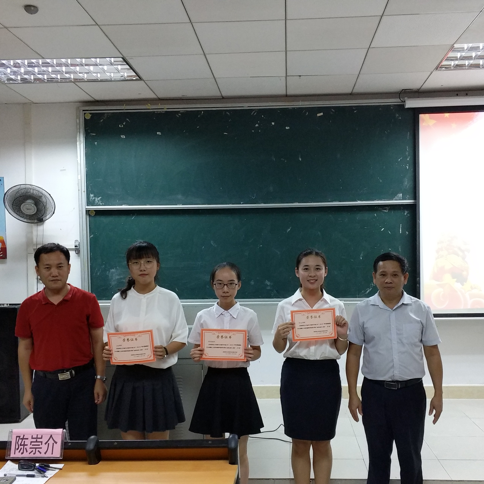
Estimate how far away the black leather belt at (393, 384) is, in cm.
320.0
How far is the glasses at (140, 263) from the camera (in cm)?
326.0
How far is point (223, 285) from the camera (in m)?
3.17
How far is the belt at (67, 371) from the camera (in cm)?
329.9
